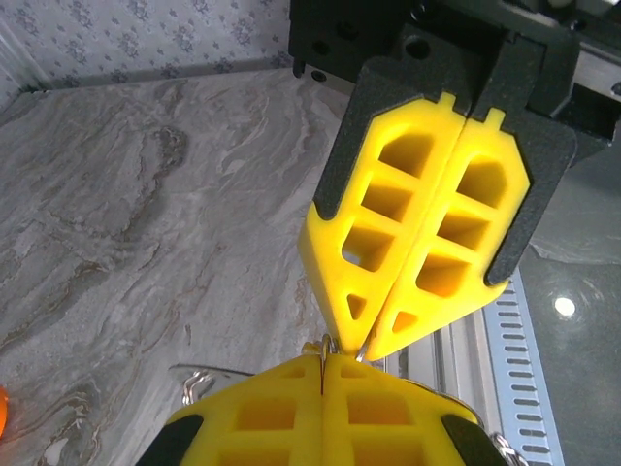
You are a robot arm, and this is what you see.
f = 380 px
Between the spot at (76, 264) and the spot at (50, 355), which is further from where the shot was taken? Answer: the spot at (76, 264)
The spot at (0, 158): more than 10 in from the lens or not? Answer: yes
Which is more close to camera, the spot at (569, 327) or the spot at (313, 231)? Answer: the spot at (313, 231)
